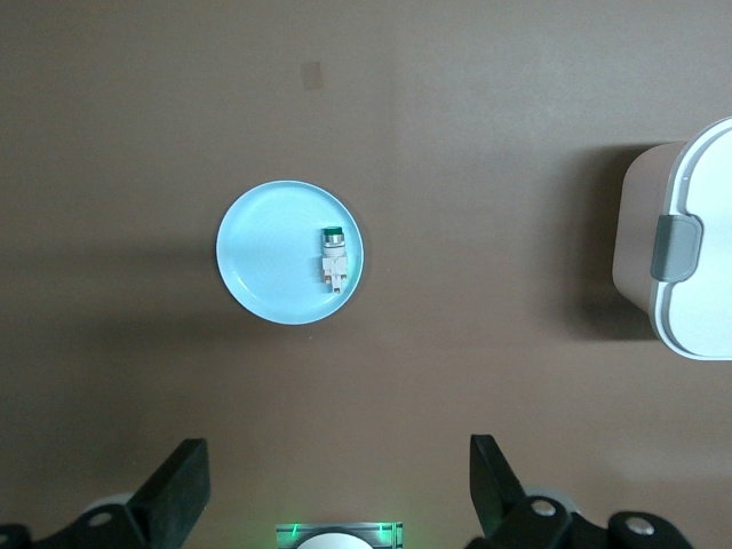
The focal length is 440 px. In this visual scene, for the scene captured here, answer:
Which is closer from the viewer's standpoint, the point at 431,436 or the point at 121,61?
the point at 121,61

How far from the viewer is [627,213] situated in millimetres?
521

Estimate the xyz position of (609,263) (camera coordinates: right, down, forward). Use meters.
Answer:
(0.313, -0.020, 0.576)

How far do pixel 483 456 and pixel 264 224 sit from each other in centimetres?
47.6

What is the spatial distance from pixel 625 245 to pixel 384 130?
0.32 meters

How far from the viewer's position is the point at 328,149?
54.1cm

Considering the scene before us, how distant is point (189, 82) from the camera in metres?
0.52

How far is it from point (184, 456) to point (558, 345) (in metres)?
0.57

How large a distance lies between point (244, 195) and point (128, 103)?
17.4cm

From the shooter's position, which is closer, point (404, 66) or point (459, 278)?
point (404, 66)

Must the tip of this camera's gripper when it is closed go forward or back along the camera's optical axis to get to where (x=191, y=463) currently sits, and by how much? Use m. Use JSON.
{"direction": "back", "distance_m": 0.028}

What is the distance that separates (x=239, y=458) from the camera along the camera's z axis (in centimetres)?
65.1

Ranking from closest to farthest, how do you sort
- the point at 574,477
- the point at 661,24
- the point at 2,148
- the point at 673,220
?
the point at 673,220 < the point at 661,24 < the point at 2,148 < the point at 574,477

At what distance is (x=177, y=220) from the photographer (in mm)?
563

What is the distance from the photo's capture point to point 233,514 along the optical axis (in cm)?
67.7

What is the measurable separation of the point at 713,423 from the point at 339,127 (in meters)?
0.67

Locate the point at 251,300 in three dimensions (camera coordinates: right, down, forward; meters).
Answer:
(-0.155, 0.027, 0.580)

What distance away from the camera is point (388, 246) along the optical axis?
0.57 meters

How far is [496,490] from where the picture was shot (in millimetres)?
116

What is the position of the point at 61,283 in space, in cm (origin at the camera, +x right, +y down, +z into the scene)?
(-41.0, 0.5, 58.4)

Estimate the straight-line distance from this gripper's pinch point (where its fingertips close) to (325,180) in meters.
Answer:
0.43

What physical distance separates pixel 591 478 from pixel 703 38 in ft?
1.96

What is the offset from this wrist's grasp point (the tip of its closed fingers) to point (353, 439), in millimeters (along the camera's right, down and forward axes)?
(-13, 171, 479)

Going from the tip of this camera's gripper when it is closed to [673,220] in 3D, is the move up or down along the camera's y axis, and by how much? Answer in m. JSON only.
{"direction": "up", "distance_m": 0.117}

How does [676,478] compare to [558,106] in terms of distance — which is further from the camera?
[676,478]

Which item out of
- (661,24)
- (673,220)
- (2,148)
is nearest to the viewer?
(673,220)

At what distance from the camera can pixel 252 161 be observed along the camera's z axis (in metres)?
0.55
